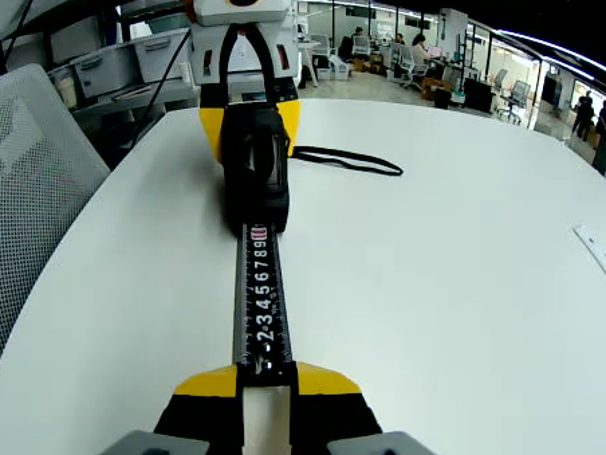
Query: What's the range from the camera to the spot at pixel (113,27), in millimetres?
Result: 1686 millimetres
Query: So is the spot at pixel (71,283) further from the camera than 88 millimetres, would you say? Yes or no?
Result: yes
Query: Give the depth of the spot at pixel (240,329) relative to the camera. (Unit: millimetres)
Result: 138 millimetres
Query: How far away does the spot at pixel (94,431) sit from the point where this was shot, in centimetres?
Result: 8.4 centimetres
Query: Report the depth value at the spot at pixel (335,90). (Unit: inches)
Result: 147.4 inches
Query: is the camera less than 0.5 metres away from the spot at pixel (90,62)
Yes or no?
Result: no
